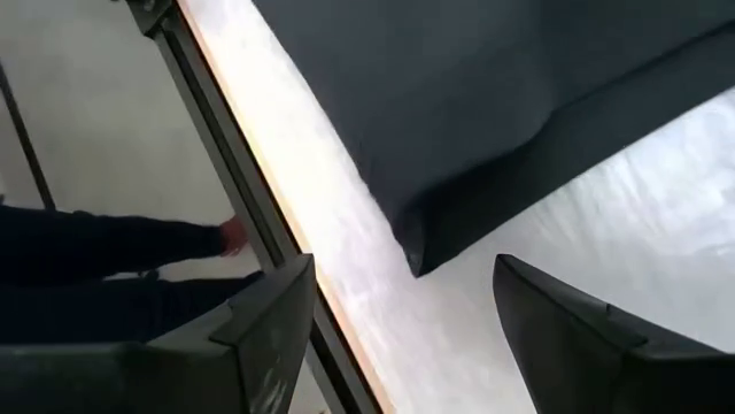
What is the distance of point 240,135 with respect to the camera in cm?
16.8

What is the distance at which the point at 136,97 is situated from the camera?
1347 mm

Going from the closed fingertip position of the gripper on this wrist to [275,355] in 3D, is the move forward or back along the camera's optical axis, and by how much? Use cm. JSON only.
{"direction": "back", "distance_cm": 3.6}

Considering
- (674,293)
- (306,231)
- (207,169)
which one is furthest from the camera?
(207,169)

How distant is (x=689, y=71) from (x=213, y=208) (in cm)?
124.9

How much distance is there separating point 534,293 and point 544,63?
0.077 meters

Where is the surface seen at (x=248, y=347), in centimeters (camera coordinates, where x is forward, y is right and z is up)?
(6.1, -2.0, -2.3)

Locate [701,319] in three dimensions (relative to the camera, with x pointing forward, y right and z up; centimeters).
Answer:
(10.4, 9.4, -3.1)

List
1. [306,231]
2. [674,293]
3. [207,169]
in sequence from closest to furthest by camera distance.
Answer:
1. [674,293]
2. [306,231]
3. [207,169]

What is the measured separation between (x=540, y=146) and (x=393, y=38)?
0.220 ft

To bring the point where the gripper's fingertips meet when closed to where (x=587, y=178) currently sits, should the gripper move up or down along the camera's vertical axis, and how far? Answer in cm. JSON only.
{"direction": "up", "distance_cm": 2.8}

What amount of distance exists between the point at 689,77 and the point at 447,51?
0.071m

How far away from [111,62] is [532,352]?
176.6 centimetres

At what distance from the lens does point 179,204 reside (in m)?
1.261

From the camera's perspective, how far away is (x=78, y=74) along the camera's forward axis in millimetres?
1483

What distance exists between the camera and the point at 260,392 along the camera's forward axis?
67mm

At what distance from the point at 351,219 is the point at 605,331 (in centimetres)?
9.8

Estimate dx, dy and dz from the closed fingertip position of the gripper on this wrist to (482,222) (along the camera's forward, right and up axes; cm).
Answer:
(1.9, 2.9, 1.4)

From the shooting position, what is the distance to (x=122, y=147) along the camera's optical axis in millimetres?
1378

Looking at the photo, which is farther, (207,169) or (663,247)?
(207,169)

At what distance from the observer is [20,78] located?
1659mm

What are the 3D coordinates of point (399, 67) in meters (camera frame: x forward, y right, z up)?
(0.139, 0.011, 0.053)

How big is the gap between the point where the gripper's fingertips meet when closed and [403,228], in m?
0.031

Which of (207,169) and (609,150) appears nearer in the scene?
(609,150)

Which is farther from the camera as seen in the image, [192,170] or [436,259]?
[192,170]

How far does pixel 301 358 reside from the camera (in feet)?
0.301

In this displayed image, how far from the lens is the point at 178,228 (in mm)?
1016
